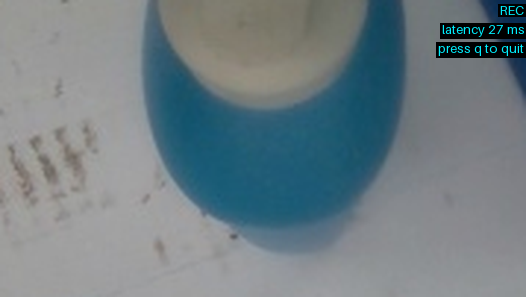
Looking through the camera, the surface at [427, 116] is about 27.7 cm away.
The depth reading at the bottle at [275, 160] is 11.6 cm.
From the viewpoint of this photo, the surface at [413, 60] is 28.2 cm away.
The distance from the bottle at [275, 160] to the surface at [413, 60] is 18.4 cm.
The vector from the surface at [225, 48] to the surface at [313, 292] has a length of 19.2 cm.
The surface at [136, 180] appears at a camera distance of 28.7 cm.
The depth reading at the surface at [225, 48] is 9.5 cm.
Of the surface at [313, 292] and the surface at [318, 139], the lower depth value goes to the surface at [318, 139].
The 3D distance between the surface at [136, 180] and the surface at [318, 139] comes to 18.5 cm.
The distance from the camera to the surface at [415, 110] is 27.8 cm.
